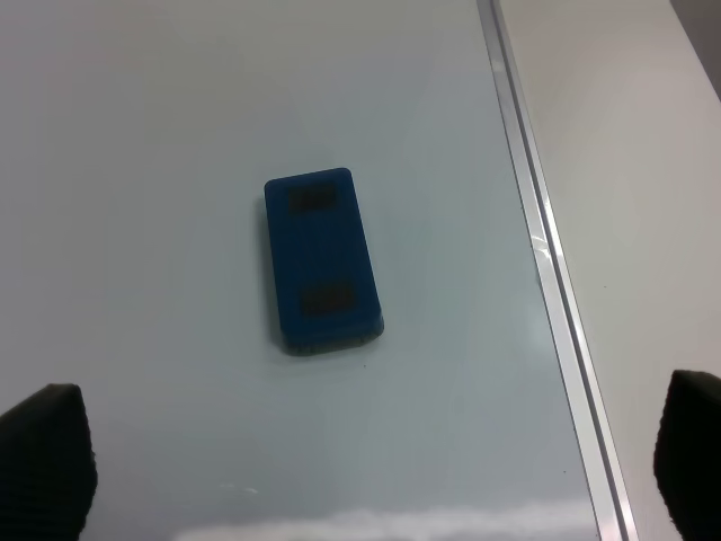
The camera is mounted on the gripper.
<question>What's the range from the camera to pixel (236, 242)? Tell me briefly.</question>
<answer>Roughly 0.438 m from the viewpoint.</answer>
<question>what is distance of the eraser at (321, 257) to the camera
Tell me briefly.</question>
<answer>Around 0.398 m.</answer>
<question>For this image, is the camera closer to pixel (637, 282) or not, when compared with pixel (220, 106)?</question>
<answer>yes</answer>
<question>From the camera's point of view, is pixel (167, 177) or pixel (694, 54) farther away? Tell me briefly.</question>
<answer>Farther: pixel (694, 54)</answer>
<question>please estimate depth for pixel (582, 143)
Tell me briefly.</question>
<answer>It's 0.490 m away.</answer>
<question>Guess how far pixel (343, 76) is from the lens. Tell me briefly.</question>
<answer>0.534 m or so.</answer>
<question>Estimate, in the real 3D scene, the distance from pixel (220, 106) to the eraser at (321, 257). Tell me briefly.</question>
<answer>They're about 0.183 m apart.</answer>
